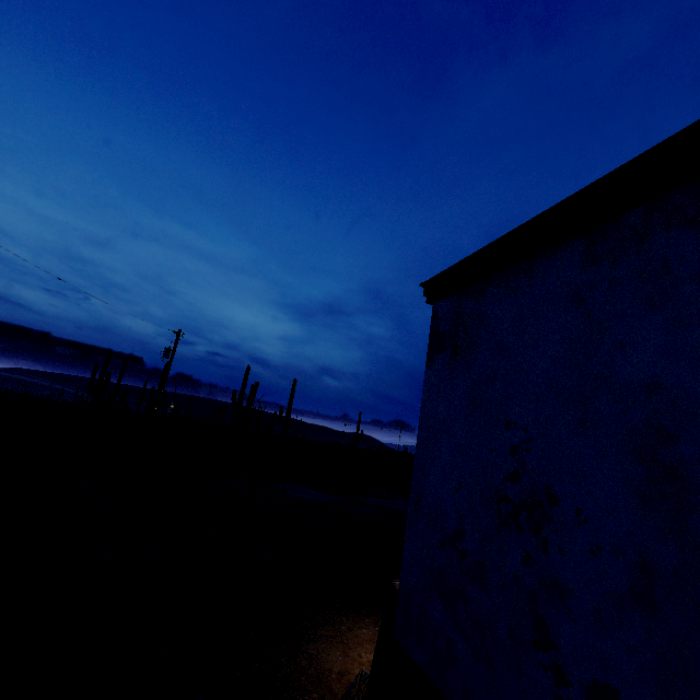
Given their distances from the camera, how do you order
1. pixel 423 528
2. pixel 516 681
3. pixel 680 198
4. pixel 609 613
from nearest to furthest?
pixel 609 613 < pixel 680 198 < pixel 516 681 < pixel 423 528

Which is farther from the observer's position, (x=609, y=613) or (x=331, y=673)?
(x=331, y=673)

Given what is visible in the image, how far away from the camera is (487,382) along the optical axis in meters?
2.78

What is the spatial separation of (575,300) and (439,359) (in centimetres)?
142

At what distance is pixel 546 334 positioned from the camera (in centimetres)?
238

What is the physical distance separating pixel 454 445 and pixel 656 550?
1.48 metres

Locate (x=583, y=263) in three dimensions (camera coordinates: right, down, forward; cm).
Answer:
(150, -56, 225)

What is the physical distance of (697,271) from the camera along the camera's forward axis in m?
1.67

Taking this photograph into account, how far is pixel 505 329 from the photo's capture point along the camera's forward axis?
2.73 m

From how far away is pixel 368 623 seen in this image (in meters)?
5.00

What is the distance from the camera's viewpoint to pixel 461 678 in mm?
2340

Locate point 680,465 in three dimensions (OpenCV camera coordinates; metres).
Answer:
(1.47, 0.51, 1.55)

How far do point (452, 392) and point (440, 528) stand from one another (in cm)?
114

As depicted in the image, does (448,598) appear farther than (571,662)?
Yes

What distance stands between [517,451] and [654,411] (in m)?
0.84

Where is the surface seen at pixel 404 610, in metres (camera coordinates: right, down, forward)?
(0.47, 2.27, 3.04)

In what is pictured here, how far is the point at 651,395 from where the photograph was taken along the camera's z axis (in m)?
1.72

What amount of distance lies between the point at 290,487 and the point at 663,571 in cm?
1905

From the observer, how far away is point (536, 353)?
241 centimetres

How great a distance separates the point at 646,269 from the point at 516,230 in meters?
1.06

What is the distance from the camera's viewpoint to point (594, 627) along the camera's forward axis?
67.3 inches

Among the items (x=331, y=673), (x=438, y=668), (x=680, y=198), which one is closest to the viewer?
(x=680, y=198)
